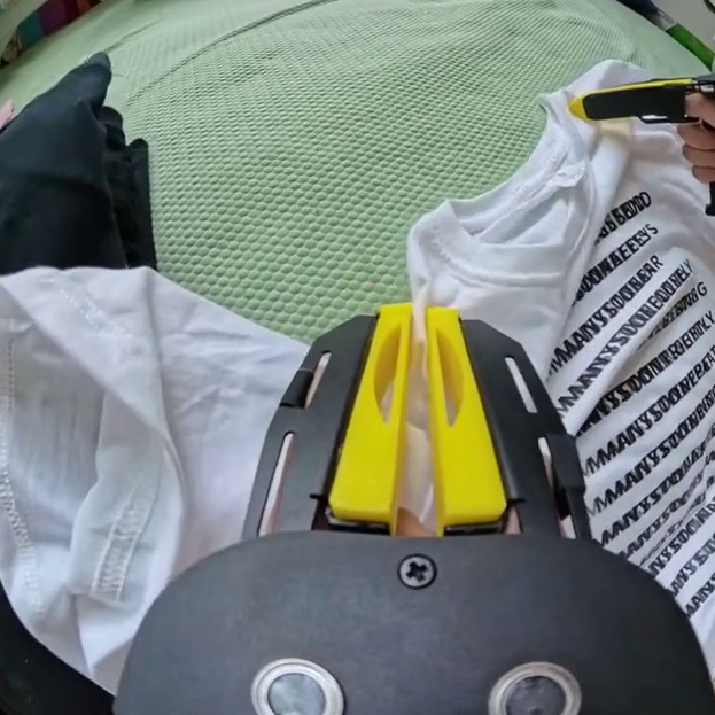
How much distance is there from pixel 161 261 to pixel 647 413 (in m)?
0.396

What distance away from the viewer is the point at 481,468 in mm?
70

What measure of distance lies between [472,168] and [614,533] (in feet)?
1.040

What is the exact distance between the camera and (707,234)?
0.194 m

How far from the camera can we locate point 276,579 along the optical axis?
51 millimetres

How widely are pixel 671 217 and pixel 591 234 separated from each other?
0.144 metres

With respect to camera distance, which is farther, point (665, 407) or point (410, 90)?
point (410, 90)

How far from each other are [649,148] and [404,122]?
0.912 ft

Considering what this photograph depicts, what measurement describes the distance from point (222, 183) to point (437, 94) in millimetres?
230

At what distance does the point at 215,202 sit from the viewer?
23.4cm

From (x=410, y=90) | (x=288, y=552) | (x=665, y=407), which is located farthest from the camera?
(x=410, y=90)

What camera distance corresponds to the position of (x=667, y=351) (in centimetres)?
18.9

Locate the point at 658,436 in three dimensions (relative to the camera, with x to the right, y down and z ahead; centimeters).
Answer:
(22.6, 6.9, 17.4)

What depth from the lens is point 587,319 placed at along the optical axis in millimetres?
196

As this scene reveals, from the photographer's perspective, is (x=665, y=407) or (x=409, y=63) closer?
(x=665, y=407)

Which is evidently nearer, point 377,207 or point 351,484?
point 351,484

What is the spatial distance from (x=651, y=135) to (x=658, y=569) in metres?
0.450

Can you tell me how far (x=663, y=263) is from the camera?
19.9cm

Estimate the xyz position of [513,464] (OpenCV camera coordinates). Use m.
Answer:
(0.036, 0.026, 0.069)

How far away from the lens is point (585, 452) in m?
0.177

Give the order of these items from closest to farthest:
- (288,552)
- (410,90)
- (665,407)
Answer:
1. (288,552)
2. (665,407)
3. (410,90)

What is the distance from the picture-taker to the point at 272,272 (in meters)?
0.221

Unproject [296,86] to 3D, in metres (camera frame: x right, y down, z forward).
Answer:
(-0.077, -0.272, 0.261)
